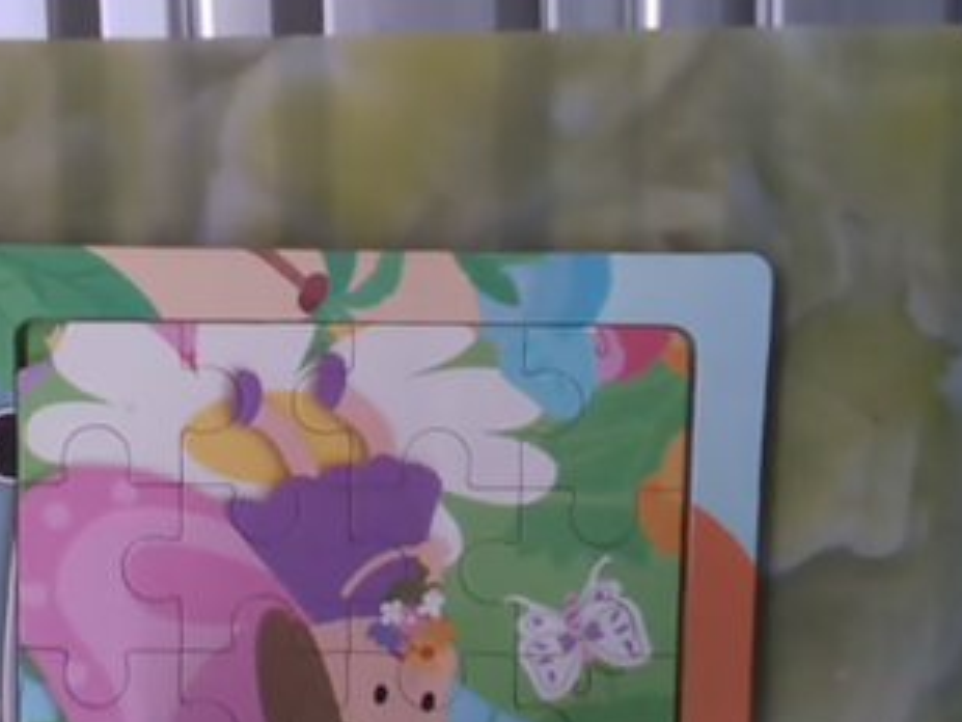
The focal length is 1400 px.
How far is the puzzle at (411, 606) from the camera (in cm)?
26.1
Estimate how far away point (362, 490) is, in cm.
25.8
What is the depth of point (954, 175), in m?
0.257
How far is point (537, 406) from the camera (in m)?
0.257
